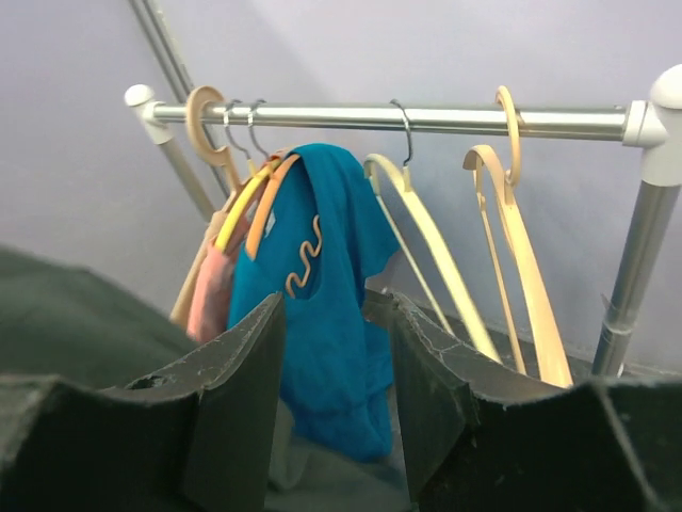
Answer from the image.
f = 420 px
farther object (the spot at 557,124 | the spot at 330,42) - the spot at 330,42
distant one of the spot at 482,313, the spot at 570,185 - the spot at 482,313
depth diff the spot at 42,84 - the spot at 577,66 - 23.1cm
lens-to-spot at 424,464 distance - 8.3cm
